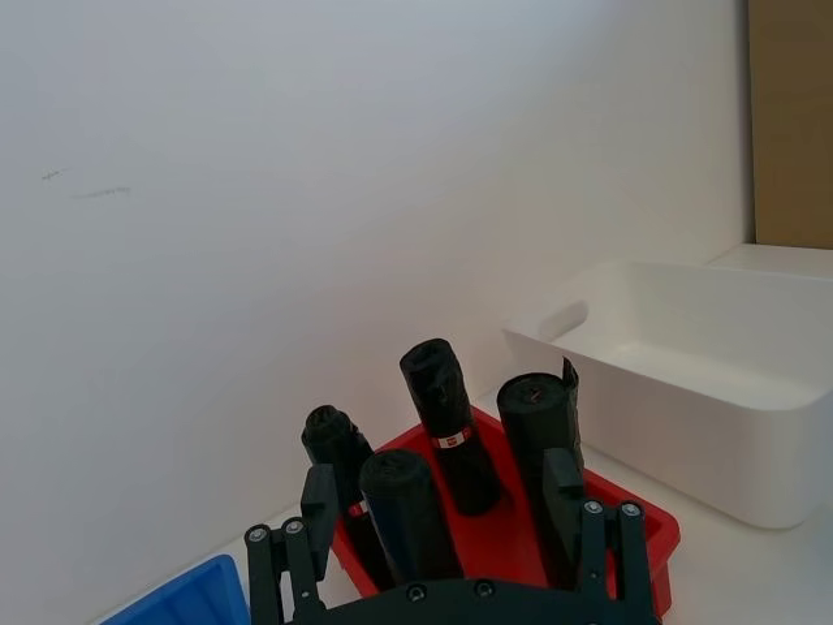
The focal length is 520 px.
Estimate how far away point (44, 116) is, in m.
0.388
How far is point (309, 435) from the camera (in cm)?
35.6
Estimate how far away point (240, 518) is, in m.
0.520
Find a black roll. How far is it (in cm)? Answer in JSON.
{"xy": [432, 371], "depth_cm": 39.4}
